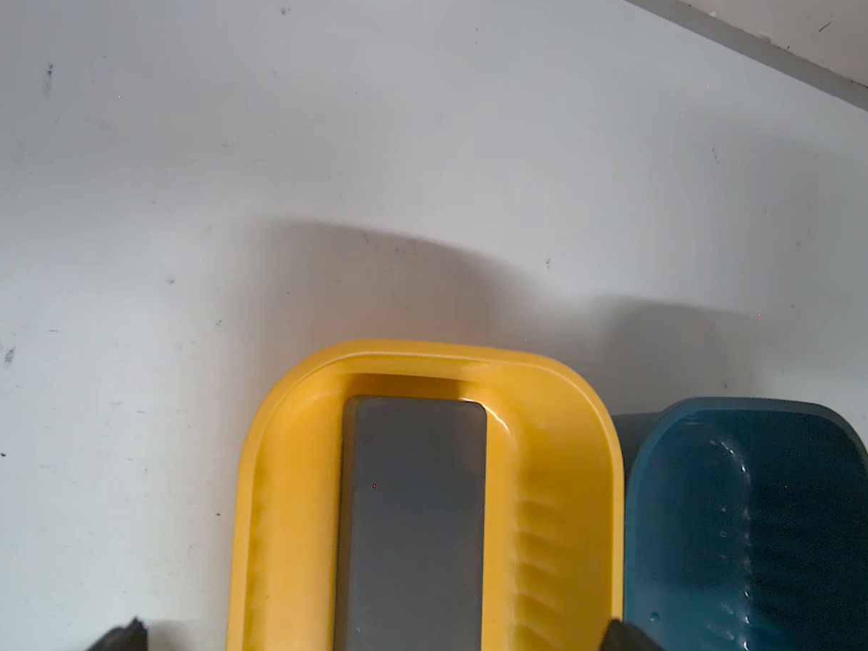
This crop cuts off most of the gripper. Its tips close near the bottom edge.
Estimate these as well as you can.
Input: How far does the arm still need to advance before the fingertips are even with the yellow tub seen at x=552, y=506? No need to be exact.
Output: 12 cm
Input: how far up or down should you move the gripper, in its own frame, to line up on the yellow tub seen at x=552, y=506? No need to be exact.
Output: Down 7 cm
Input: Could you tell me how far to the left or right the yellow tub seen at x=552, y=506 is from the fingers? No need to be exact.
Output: Right 9 cm
